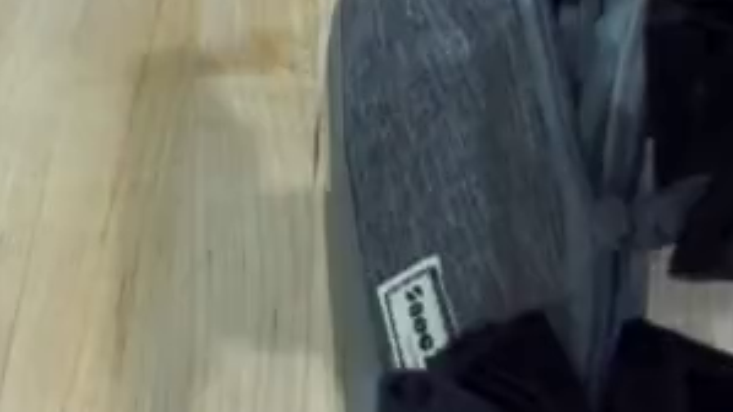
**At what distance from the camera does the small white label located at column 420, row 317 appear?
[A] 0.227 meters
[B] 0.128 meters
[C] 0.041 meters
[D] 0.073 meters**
[A]

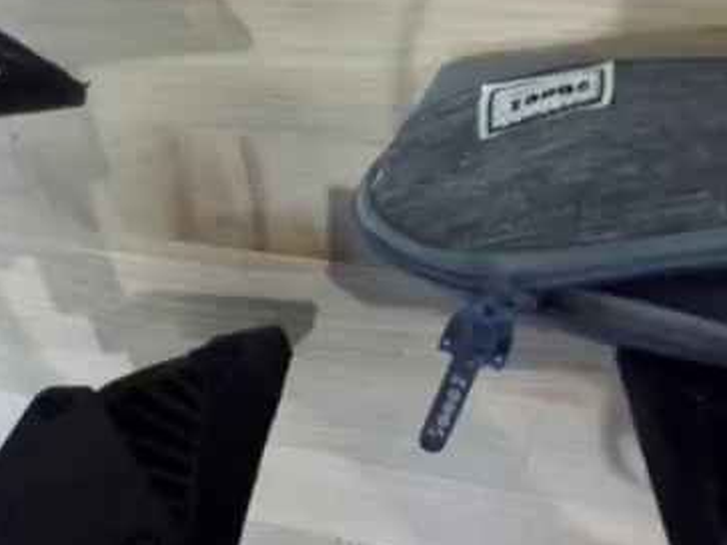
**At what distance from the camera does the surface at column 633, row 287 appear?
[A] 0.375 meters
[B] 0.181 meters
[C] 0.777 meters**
[B]

